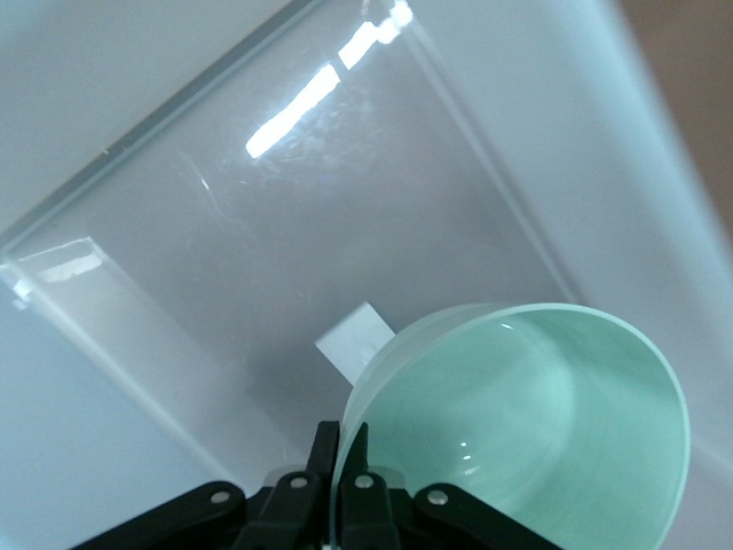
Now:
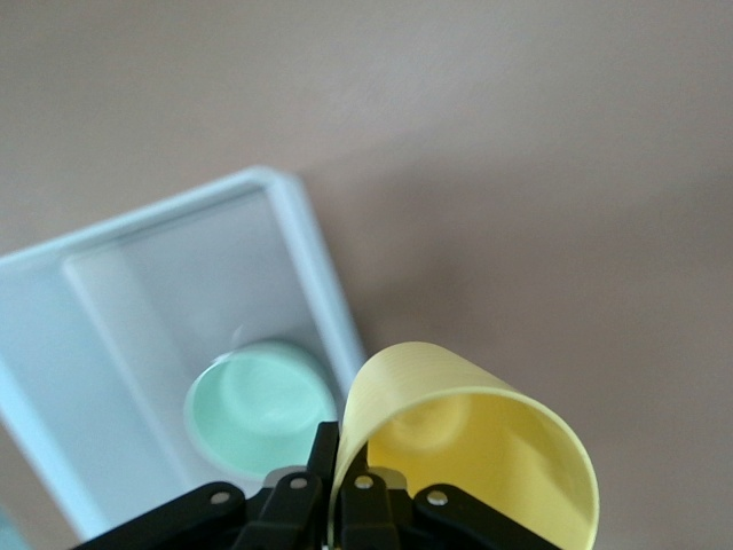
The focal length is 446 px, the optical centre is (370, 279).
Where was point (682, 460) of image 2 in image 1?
out of view
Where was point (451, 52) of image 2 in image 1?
out of view
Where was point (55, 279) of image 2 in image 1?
[6, 311]
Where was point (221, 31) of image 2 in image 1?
out of view
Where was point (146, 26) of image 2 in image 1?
out of view
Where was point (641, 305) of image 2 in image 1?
out of view
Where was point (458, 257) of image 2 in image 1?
[708, 25]
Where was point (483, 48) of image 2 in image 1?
out of view
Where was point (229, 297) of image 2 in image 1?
[323, 240]
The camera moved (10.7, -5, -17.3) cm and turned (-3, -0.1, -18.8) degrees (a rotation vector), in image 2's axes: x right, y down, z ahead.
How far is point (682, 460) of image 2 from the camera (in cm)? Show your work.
In image 1: out of view, so can't triangulate
Depth by eye ≈ 42.7 cm
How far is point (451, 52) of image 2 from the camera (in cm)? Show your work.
In image 1: out of view, so can't triangulate
Depth by eye ≈ 31.5 cm
